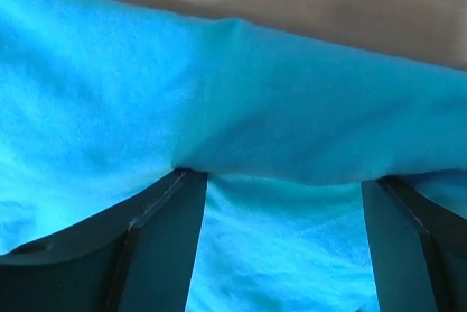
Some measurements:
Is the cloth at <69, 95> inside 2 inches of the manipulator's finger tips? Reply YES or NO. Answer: NO.
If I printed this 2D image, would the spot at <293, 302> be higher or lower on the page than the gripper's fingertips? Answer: Lower.
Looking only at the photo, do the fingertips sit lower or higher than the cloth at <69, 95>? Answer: Lower.
